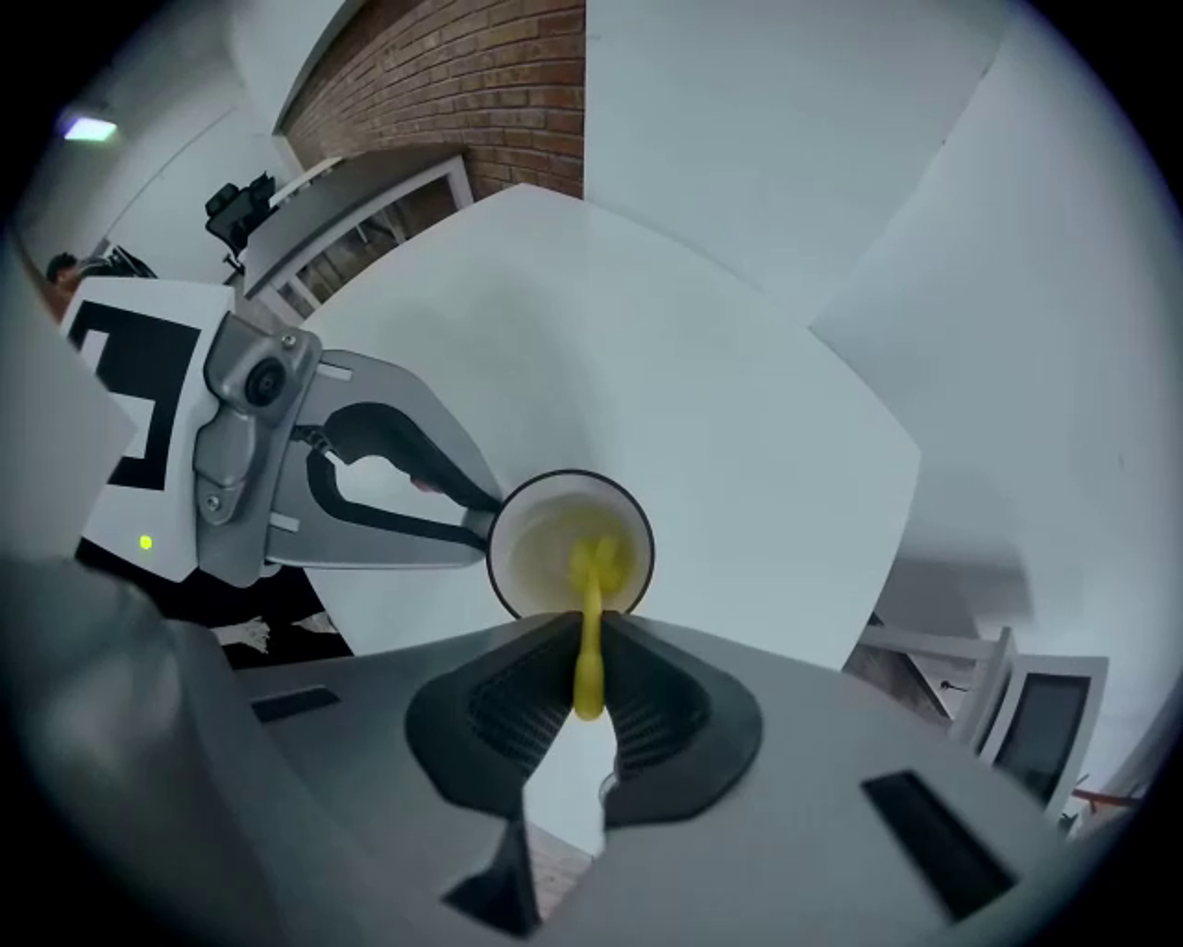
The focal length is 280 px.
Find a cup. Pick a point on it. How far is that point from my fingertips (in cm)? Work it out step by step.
Where the fingertips would meet: at (577, 605), depth ~ 10.7 cm
Cup: at (557, 511), depth ~ 14.2 cm
Forward = object depth - fingertip depth = 14.2 - 10.7 = 3.5 cm
Right of the fingertips ~ -1.2 cm
Down from the fingertips ~ -3.4 cm
Straight-line distance = sqrt(forward**2 + right**2 + down**2) = sqrt(3.5**2 + (-1.2)**2 + (-3.4)**2) = 5.0 cm
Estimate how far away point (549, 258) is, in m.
0.30
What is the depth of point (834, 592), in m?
0.20
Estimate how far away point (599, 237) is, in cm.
31.6
